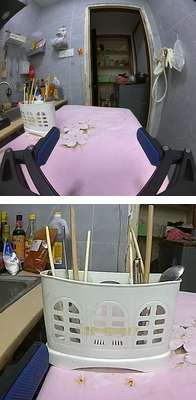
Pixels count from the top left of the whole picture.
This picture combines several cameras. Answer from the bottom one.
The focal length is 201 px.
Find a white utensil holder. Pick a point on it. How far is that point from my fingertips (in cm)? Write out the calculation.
Where the fingertips would meet: pixel (124, 340), depth ≈ 13.1 cm
White utensil holder: pixel (110, 323), depth ≈ 23.8 cm
Ahead = object depth - fingertip depth = 23.8 - 13.1 = 10.7 cm
Right of the fingertips ≈ -1.6 cm
Down from the fingertips ≈ 0.7 cm
Total distance = sqrt(ahead^2 + right^2 + down^2) = sqrt(10.7^2 + (-1.6)^2 + 0.7^2) = 10.8 cm
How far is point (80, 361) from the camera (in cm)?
25.1
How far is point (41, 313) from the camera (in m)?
0.429
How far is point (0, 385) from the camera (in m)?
0.064
